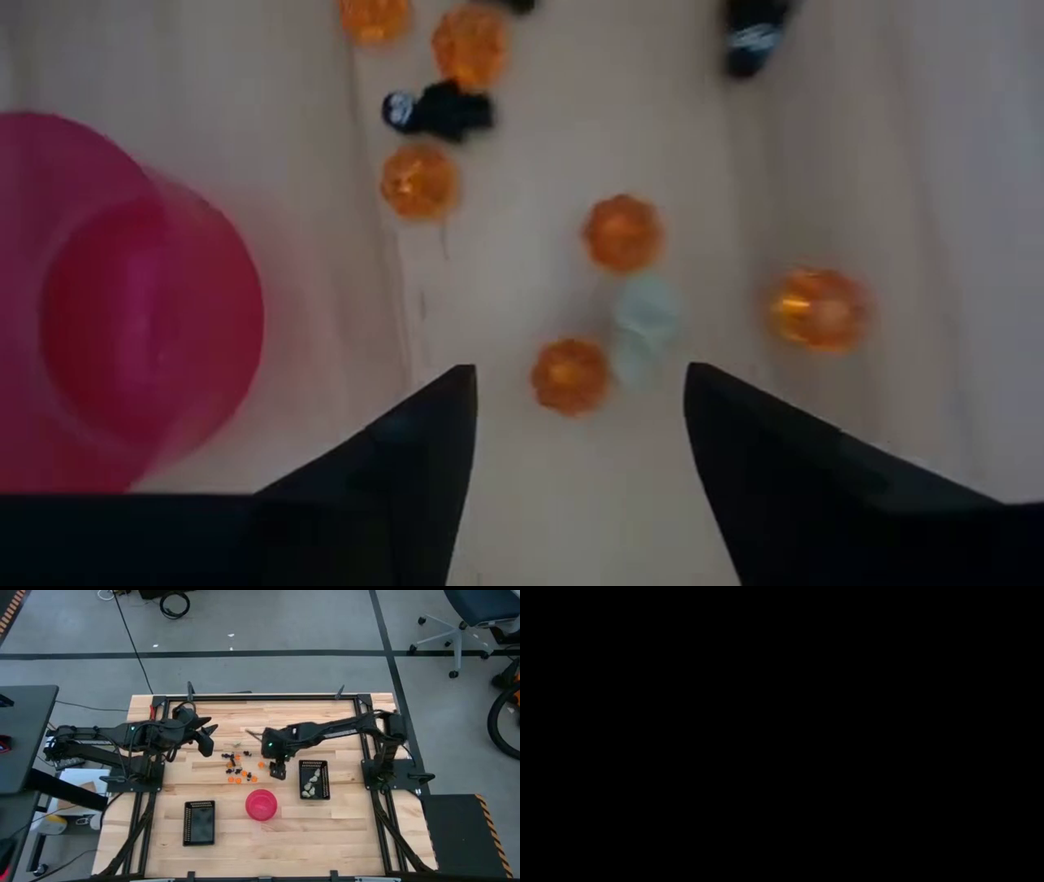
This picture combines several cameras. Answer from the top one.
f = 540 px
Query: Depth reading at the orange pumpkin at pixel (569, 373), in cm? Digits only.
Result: 16.6
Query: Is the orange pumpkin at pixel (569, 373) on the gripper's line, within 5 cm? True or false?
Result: true
